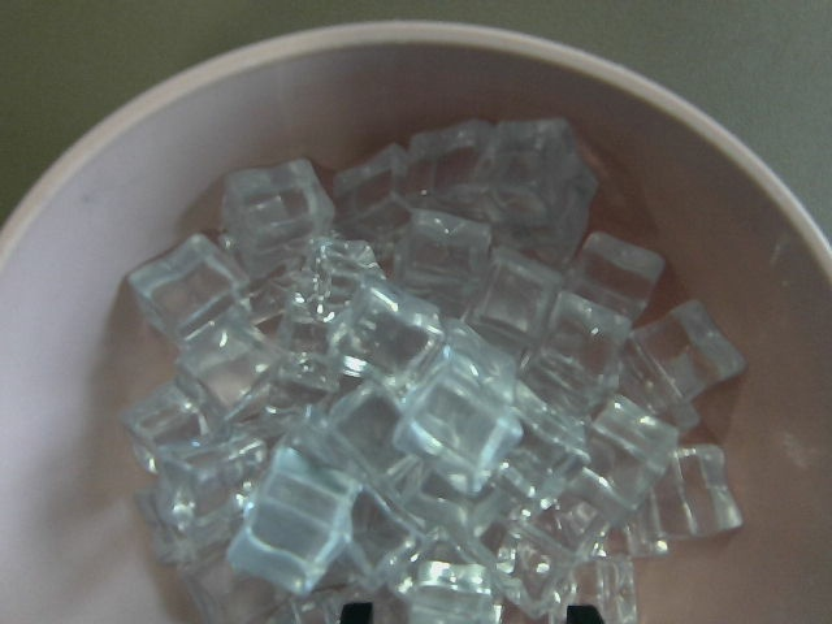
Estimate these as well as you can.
Question: Find the true width of the ice at pixel <195, 282>.
A. 1.3 centimeters B. 5.6 centimeters C. 2.7 centimeters
Answer: C

Question: What's the camera's distance to the ice at pixel <195, 282>?
A. 16.5 centimeters B. 11.7 centimeters
Answer: A

